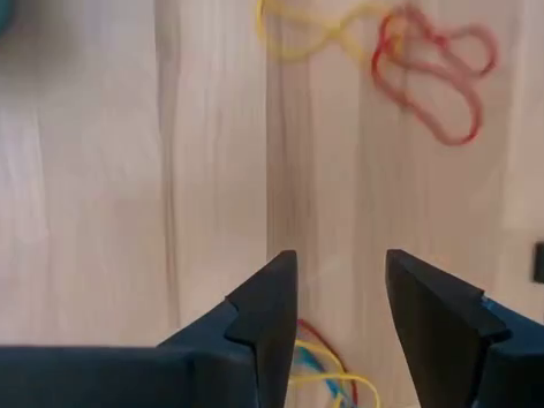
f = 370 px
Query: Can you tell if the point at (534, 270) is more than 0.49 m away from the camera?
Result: no
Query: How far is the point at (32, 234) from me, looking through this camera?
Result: approx. 0.165 m
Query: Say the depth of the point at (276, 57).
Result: approx. 0.172 m
